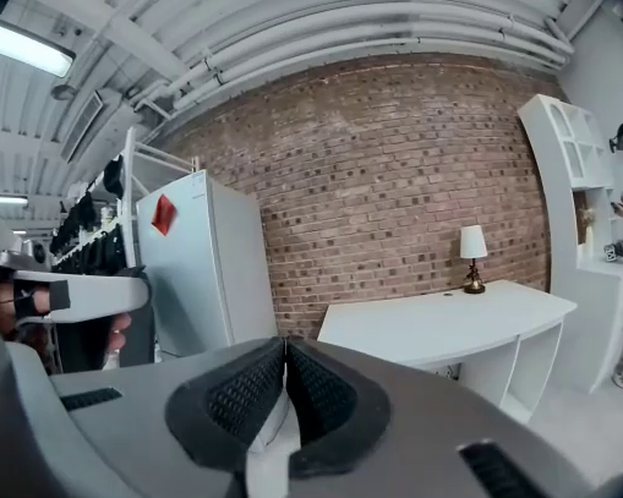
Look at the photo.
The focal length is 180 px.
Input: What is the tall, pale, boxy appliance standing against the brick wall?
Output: A refrigerator.
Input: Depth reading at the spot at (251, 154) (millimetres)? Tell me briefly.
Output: Approximately 1217 mm.
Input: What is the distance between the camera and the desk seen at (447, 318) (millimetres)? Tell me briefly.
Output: 735 mm or so.
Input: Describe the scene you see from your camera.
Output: You are in an indoor space with a brick wall and a white ceiling with exposed pipes. A white desk with a small lamp stands against the wall, with a pale fridge to its left and white shelving to its right. Your dark gripper fills the bottom of the view, and a person's hand shows at the left edge.
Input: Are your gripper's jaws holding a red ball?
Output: No, there is no red ball in the gripper.
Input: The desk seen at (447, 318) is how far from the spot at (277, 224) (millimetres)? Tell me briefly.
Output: My estimate is 1093 mm.
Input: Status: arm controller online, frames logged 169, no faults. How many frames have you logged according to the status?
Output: 169 frames.
